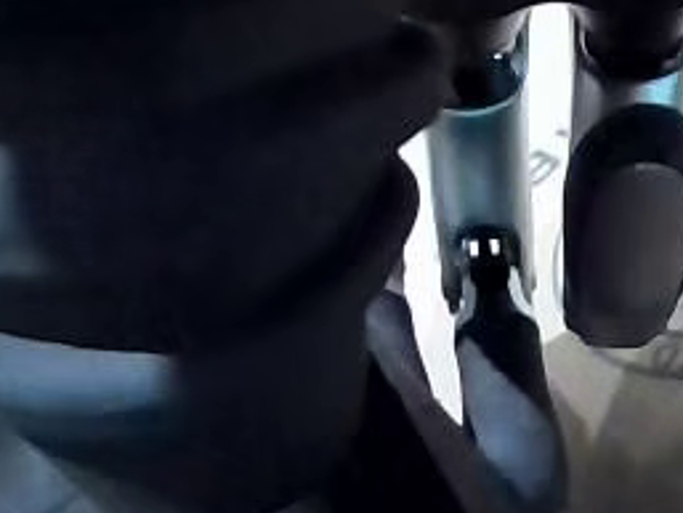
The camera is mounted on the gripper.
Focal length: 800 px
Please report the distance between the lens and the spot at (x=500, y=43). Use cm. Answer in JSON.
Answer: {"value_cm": 11.2}
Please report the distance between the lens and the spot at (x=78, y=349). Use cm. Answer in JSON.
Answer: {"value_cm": 6.9}
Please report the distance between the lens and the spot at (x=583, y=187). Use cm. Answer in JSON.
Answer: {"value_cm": 11.2}
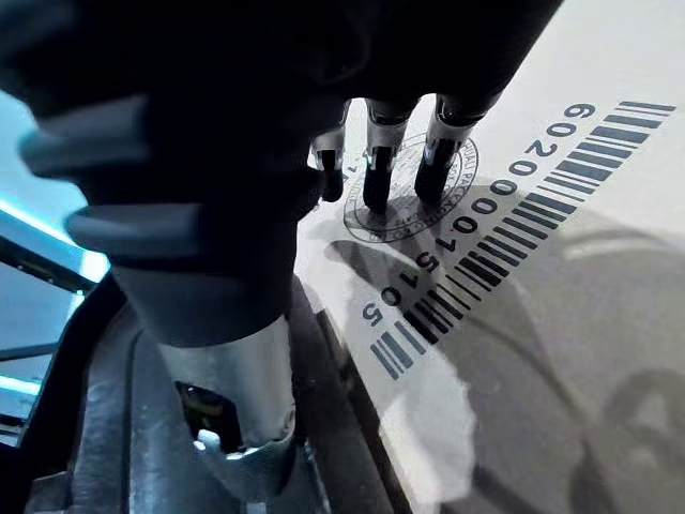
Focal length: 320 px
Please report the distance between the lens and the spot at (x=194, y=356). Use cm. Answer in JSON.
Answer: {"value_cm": 6.3}
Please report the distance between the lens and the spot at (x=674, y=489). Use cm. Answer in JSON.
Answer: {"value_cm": 6.8}
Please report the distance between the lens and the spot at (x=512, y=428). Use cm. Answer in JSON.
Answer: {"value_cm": 8.9}
